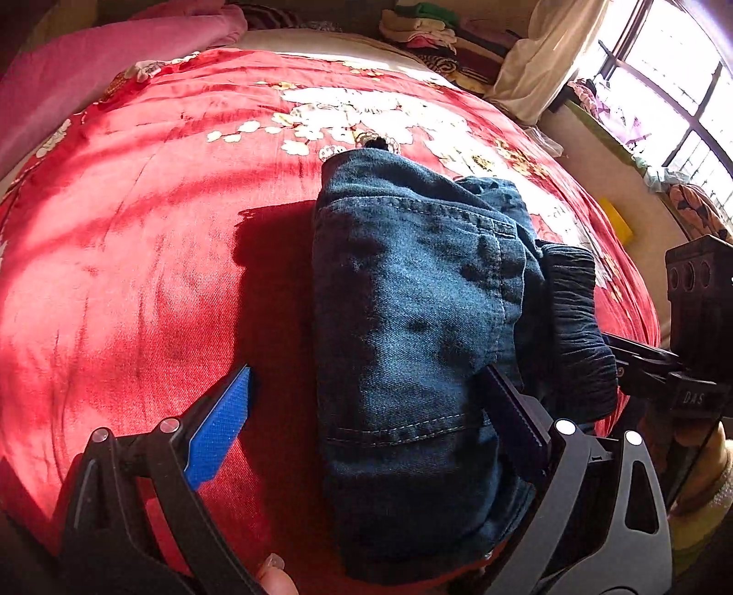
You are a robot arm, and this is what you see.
### Distance of the spot at pixel column 318, row 104 from the lens? Answer in millimetres.
263 mm.

### distance from camera to the red floral quilt at column 137, row 256? Answer in millimetres.
117 mm.

### please estimate depth for the folded blue denim pants at column 412, row 330
Answer in millimetres.
95 mm.

### Identify whichever of the spot at pixel column 205, row 154 and the spot at pixel column 421, row 82 lies farther from the camera.
The spot at pixel column 421, row 82.

### Let me know the depth of the spot at pixel column 250, row 393. Answer in millimetres.
101 mm.

### The spot at pixel column 289, row 315 — depth? Answer in millimetres.
126 mm.

